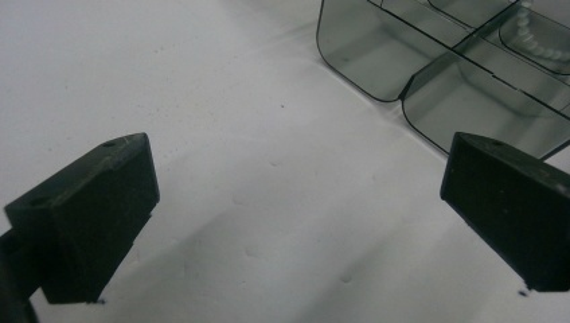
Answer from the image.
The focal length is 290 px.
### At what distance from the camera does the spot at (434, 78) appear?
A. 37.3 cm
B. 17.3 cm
B. 17.3 cm

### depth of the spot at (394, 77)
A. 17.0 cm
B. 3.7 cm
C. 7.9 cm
A. 17.0 cm

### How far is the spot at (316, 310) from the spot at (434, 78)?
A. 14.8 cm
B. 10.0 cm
A. 14.8 cm

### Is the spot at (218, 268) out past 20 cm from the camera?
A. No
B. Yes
A. No

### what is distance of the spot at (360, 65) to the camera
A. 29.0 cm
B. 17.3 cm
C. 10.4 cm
B. 17.3 cm

